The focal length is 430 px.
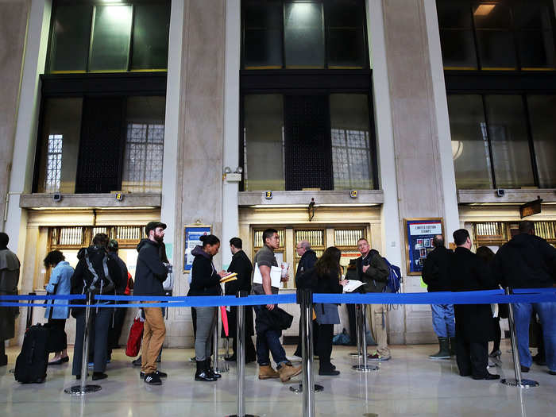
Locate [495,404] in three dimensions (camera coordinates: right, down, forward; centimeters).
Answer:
(198, 179, 389)

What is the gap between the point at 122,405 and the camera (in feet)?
13.1

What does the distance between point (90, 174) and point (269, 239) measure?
5520 millimetres

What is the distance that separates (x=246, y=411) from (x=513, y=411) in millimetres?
2321

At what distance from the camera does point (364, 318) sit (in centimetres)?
625

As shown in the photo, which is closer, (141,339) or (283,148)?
(141,339)

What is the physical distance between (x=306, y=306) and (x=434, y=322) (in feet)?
13.8

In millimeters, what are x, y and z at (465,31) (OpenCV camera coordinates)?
(4506, -4249, 10211)

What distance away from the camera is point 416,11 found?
9711 millimetres

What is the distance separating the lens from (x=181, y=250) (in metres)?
8.27

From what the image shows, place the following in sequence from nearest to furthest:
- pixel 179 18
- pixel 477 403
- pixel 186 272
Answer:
pixel 477 403
pixel 186 272
pixel 179 18

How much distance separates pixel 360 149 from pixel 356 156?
0.19m

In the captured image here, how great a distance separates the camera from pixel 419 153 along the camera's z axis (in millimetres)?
8883

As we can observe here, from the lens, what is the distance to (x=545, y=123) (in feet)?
32.1

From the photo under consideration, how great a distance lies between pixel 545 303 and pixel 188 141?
22.3 ft

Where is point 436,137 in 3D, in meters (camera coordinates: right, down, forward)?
(3.34, -1.49, 8.96)

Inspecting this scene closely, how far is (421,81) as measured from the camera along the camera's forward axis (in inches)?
366

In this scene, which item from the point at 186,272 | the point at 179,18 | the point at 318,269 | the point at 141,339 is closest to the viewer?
the point at 318,269

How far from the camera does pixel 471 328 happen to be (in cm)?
489

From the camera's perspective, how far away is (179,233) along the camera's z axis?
27.4ft

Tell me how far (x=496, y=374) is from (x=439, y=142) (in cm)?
521

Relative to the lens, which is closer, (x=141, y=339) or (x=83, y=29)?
(x=141, y=339)
